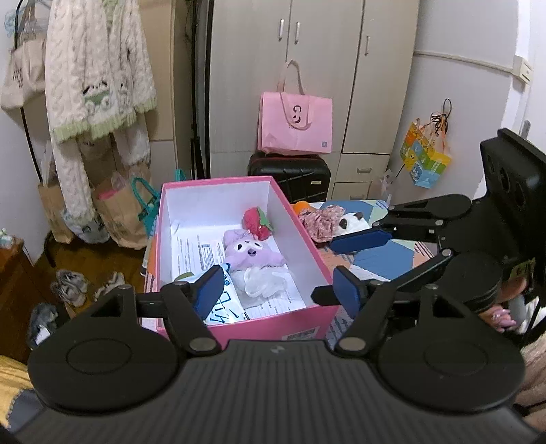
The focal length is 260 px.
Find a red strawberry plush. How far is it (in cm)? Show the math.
Location: (258, 222)
Endpoints: (245, 211), (269, 236)
Size in pixels = √((269 − 245)² + (236 − 211)²) = 35 px
Actual size ≈ 6.3 cm
Distance from the camera = focal length × actual size / size in pixels = 260 × 6.3 / 35 = 46.8 cm
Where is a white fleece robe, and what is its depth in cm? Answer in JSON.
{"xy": [95, 75], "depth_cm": 58.0}
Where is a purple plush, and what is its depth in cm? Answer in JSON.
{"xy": [251, 253], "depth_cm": 40.1}
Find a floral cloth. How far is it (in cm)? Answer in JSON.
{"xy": [320, 220], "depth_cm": 46.9}
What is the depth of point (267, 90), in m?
1.024
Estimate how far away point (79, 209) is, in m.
0.706
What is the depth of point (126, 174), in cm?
101.1
